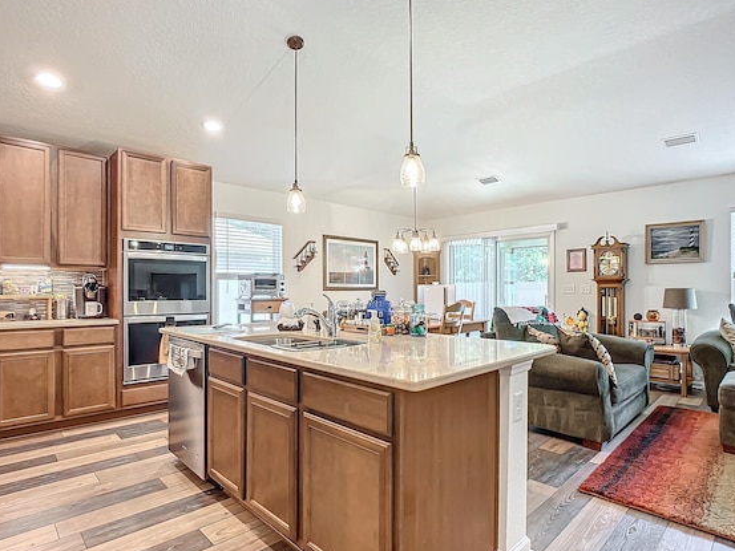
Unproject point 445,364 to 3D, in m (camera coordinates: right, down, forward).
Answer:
(0.30, 0.34, 1.65)

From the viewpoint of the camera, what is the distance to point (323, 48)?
9.06ft

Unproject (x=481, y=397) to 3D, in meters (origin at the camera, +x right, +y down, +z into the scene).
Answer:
(0.47, 0.51, 1.76)

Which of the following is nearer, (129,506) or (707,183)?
(129,506)

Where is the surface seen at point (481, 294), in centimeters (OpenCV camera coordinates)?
(188, 31, 704)

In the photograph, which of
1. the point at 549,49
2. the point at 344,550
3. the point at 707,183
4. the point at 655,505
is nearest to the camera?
the point at 344,550

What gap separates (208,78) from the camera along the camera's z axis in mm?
3089

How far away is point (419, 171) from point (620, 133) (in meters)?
2.70

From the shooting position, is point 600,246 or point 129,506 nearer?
point 129,506

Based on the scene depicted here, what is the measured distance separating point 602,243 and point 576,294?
0.77 metres

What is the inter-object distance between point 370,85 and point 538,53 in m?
1.16

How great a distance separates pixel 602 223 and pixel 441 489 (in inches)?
205

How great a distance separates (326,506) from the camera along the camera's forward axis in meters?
1.73

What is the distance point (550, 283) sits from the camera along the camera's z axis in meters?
6.14

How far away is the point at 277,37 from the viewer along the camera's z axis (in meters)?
2.66

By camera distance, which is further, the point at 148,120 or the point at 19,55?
the point at 148,120

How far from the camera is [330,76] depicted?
3.09m

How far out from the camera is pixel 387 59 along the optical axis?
284 cm

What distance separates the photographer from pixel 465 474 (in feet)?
5.50

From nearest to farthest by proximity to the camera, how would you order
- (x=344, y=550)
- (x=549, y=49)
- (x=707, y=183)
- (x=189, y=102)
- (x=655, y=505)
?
(x=344, y=550)
(x=655, y=505)
(x=549, y=49)
(x=189, y=102)
(x=707, y=183)

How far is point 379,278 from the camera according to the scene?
7108 mm

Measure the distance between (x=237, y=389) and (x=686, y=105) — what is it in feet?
12.5

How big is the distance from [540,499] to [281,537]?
1.44 m
